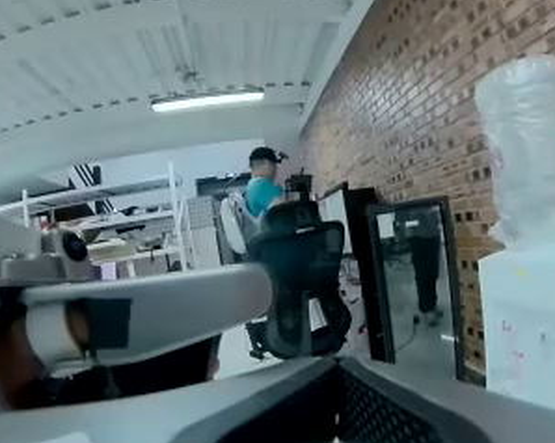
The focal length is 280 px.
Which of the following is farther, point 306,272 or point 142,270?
point 142,270

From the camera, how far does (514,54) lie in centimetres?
67.5

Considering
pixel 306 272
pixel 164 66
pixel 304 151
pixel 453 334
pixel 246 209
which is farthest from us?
pixel 304 151

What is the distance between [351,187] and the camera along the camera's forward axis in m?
2.419

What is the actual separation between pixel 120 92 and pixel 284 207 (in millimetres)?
2893

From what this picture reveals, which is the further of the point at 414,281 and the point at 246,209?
the point at 246,209

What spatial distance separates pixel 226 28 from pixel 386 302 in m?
2.576

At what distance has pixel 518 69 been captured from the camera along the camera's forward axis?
0.432 meters

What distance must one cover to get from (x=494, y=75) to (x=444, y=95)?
69.9cm

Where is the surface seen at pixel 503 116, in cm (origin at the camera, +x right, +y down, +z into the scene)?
(49.8, -24.6, 48.2)

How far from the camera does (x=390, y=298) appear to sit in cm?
119.7

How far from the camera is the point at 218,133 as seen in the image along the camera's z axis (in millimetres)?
3702

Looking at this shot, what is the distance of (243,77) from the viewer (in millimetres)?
3157

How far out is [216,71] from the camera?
298.7 centimetres

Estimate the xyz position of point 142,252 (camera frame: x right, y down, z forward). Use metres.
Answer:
(-1.520, 0.336, 3.122)

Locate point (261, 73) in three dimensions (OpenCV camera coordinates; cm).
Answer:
(-23.3, -172.4, 312.5)

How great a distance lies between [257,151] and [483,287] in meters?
1.745

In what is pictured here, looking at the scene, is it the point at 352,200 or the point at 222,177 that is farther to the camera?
the point at 222,177

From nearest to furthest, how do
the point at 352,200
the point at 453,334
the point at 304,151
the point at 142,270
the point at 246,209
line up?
the point at 453,334 → the point at 352,200 → the point at 246,209 → the point at 142,270 → the point at 304,151

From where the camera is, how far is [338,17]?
6.485ft

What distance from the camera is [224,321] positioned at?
0.114 meters

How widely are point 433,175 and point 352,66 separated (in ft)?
4.037

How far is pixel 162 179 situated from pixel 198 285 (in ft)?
11.176
